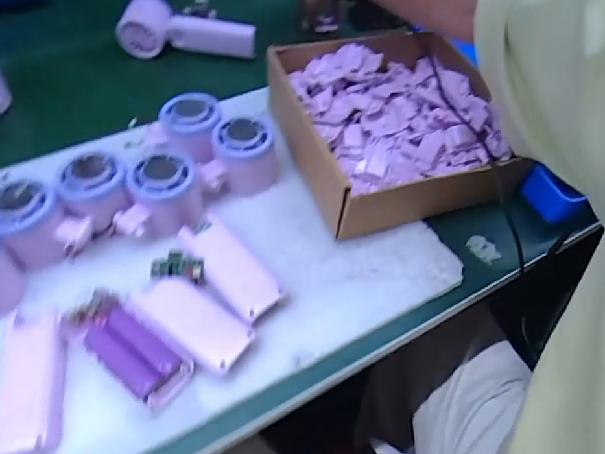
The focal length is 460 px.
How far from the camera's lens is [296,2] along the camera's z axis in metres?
0.60

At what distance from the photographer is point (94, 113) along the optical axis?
758mm

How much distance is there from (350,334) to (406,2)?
43.3 centimetres

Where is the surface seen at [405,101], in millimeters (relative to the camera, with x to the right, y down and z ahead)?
(105, -128, 467)

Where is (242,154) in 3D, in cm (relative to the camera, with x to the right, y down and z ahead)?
(-5.1, -6.3, 40.6)

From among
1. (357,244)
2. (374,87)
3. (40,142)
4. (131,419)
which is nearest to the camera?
(131,419)

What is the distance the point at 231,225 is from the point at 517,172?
0.27 meters

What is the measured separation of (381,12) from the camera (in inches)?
20.72

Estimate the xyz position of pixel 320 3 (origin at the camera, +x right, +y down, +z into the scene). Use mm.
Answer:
(24, -283, 587)

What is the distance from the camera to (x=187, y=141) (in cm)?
42.3

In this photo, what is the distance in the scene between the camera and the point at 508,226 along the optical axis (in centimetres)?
43.6

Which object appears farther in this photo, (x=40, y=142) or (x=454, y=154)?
(x=40, y=142)

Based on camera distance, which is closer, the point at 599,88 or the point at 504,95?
the point at 599,88

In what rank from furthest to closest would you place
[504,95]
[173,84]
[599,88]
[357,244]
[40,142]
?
1. [40,142]
2. [173,84]
3. [357,244]
4. [504,95]
5. [599,88]

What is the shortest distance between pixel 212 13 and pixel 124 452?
1.554ft

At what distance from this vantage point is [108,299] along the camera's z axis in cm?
35.9

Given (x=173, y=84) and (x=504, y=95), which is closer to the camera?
(x=504, y=95)

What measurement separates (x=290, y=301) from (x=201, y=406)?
0.328 ft

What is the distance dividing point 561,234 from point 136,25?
513 mm

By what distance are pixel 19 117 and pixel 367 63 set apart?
59.3cm

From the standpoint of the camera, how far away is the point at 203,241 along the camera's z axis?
38.2 centimetres

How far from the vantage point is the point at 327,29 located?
0.63 m

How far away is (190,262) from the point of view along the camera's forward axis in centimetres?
37.1
